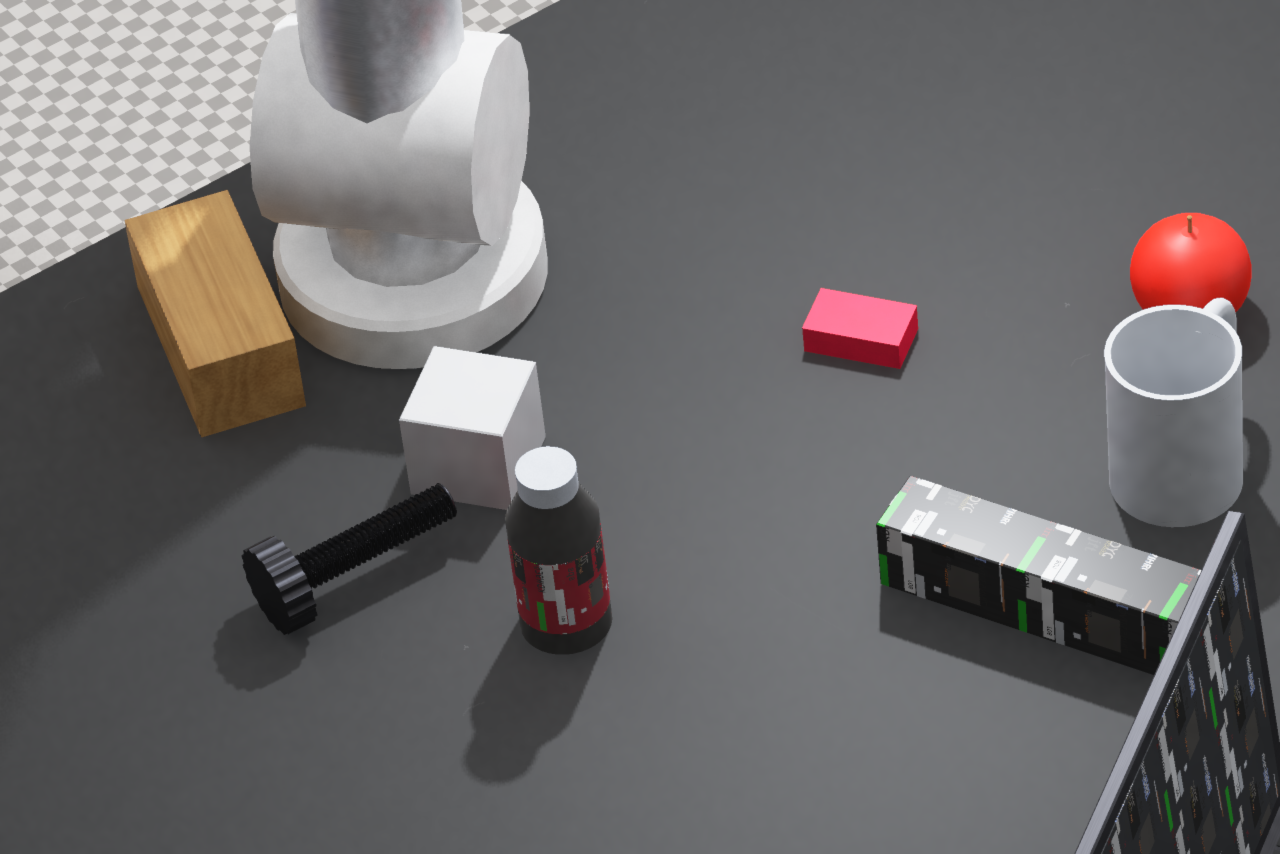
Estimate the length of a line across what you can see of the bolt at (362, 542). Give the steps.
Real size ≈ 11.2 cm
Edge pixels: (255, 597), (452, 498)
Apparent size = √((452 − 255)² + (597 − 498)²) = 220 px
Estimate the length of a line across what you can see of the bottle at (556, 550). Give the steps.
Real size ≈ 4.6 cm
Edge pixels: (510, 557), (602, 544)
Apparent size = √((602 − 510)² + (557 − 544)²) = 93 px
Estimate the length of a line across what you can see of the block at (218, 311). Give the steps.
Real size ≈ 6.4 cm
Edge pixels: (159, 336), (271, 289)
Apparent size = √((271 − 159)² + (336 − 289)²) = 121 px
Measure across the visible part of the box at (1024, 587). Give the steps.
Real size ≈ 5.7 cm
Edge pixels: (1011, 627), (1047, 520)
Apparent size = √((1047 − 1011)² + (627 − 520)²) = 113 px
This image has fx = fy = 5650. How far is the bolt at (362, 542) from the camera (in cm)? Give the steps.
Distance from the camera = focal length × real size ÷ apparent size = 5650 × 11.2 ÷ 220 = 287.6 cm
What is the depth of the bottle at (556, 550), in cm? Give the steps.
Distance from the camera = focal length × real size ÷ apparent size = 5650 × 4.6 ÷ 93 = 279.5 cm
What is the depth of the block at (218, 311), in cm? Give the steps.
Distance from the camera = focal length × real size ÷ apparent size = 5650 × 6.4 ÷ 121 = 298.8 cm
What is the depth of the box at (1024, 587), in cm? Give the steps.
Distance from the camera = focal length × real size ÷ apparent size = 5650 × 5.7 ÷ 113 = 285.0 cm
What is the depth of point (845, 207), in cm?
303.6
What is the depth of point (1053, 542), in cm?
278.3
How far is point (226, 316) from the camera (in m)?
2.942
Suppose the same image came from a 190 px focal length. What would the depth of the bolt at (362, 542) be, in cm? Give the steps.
Distance from the camera = focal length × real size ÷ apparent size = 190 × 11.2 ÷ 220 = 9.7 cm
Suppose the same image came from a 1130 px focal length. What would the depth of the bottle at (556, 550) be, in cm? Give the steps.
Distance from the camera = focal length × real size ÷ apparent size = 1130 × 4.6 ÷ 93 = 55.9 cm
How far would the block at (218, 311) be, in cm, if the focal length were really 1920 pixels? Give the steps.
Distance from the camera = focal length × real size ÷ apparent size = 1920 × 6.4 ÷ 121 = 101.6 cm
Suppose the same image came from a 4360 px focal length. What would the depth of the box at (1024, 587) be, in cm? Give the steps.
Distance from the camera = focal length × real size ÷ apparent size = 4360 × 5.7 ÷ 113 = 219.9 cm
